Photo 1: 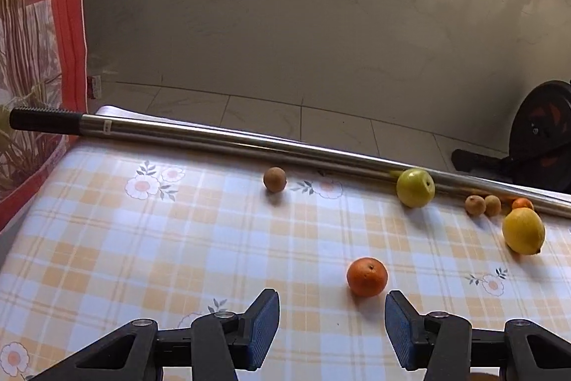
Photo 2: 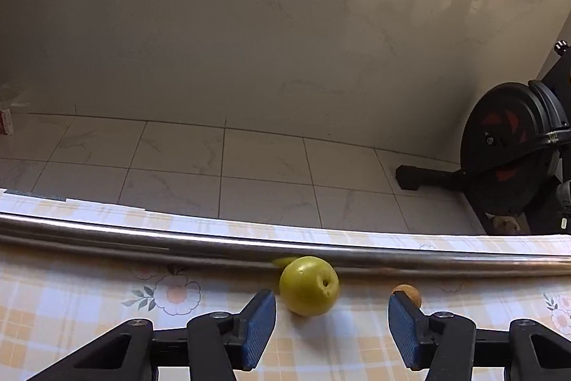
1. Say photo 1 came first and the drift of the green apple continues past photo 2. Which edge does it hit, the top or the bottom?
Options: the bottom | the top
the bottom
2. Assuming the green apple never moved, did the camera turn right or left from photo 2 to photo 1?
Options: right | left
left
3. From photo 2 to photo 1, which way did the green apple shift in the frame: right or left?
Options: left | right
right
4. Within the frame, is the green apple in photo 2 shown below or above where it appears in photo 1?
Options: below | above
below
